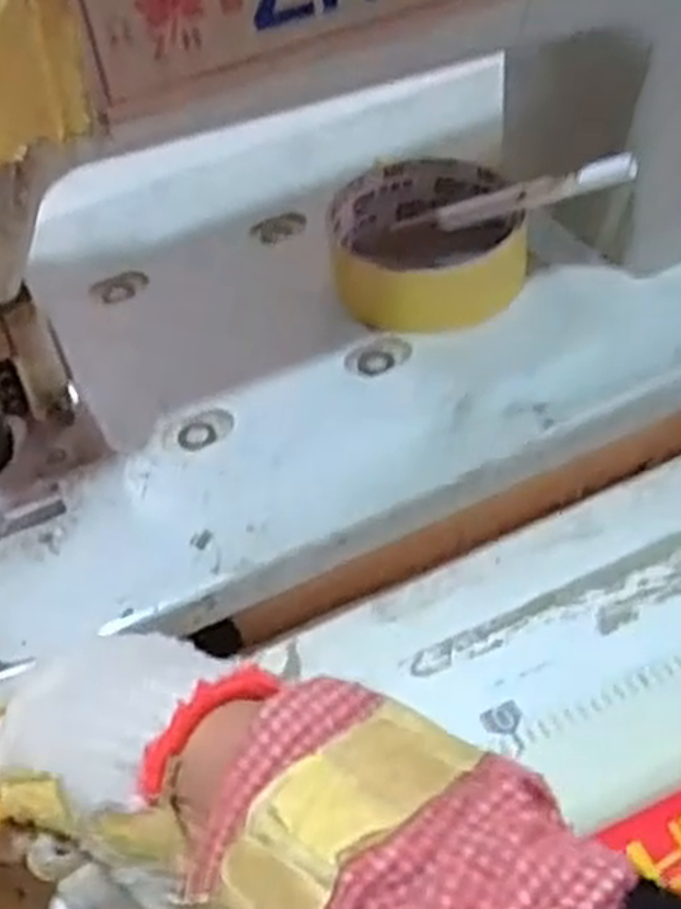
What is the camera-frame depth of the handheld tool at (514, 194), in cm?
43.8
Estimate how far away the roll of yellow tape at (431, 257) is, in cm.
45.5
